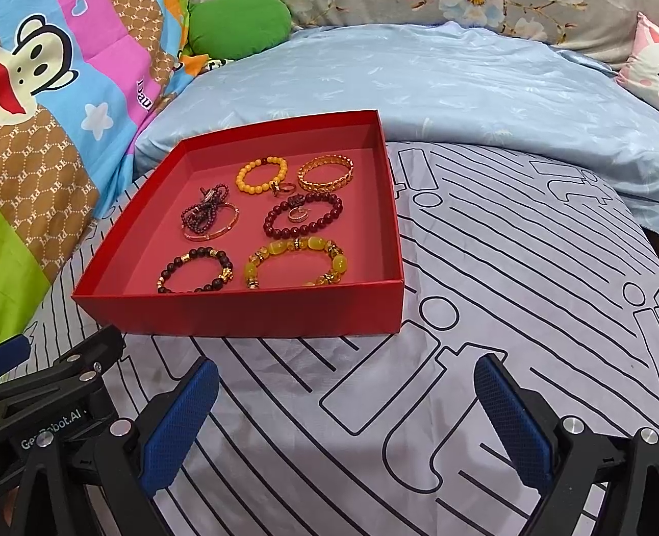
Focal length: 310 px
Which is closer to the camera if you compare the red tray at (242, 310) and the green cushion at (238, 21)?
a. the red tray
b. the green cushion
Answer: a.
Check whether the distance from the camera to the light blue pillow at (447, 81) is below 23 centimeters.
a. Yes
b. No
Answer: b.
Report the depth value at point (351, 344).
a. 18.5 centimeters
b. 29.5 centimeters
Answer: a.
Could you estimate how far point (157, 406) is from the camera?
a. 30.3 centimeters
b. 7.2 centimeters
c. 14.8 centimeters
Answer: b.
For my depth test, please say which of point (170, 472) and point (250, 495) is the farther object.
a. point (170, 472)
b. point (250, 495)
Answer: b.
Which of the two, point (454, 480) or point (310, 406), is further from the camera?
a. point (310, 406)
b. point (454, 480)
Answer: a.
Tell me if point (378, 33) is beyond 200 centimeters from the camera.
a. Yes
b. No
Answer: b.
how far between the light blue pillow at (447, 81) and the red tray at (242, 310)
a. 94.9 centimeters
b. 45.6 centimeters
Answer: b.
